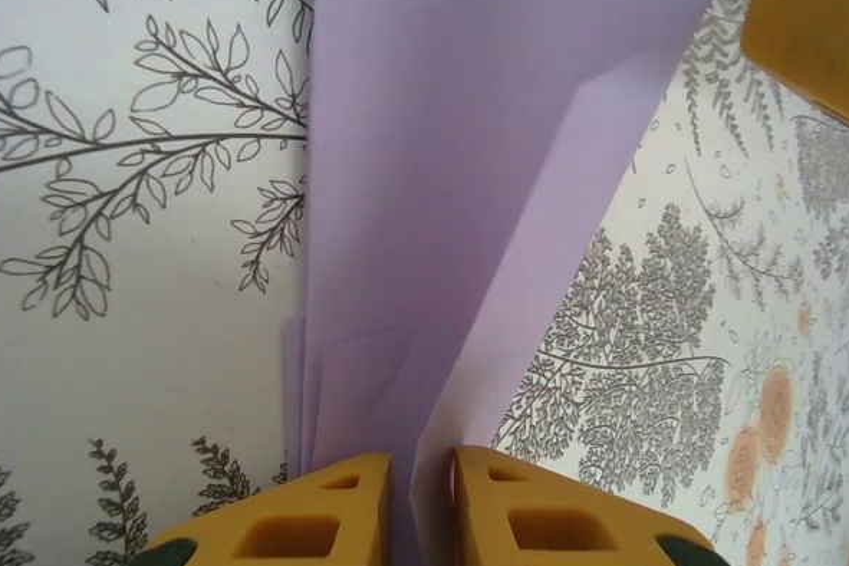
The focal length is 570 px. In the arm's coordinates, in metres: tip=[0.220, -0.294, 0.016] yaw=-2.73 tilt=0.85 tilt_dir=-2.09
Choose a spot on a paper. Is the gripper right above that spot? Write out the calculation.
Paper: pixel (496, 58)
Where the gripper would land: (423, 476)
Gap right in the picture ≈ 0.015 m
Gap up in the picture ≈ 0.073 m
Picture right, in the arm's axes = (cos(yaw), sin(yaw)) = (cos(-2.73), sin(-2.73)) = (-0.916, -0.400)
Picture up, in the arm's axes = (-sin(yaw), cos(yaw)) = (0.400, -0.916)
Move = gap right × picture right + gap up × picture up = 0.015 × (-0.916, -0.400) + 0.073 × (0.400, -0.916) = (0.015, -0.073) m
Goal = tip + move = (0.220, -0.294) + (0.015, -0.073) = (0.235, -0.367) m
Length of the move = √(0.015² + (-0.073)²) = 0.075 m
Lined up (within 0.02 m)? 0.075 ≥ 0.02, so no
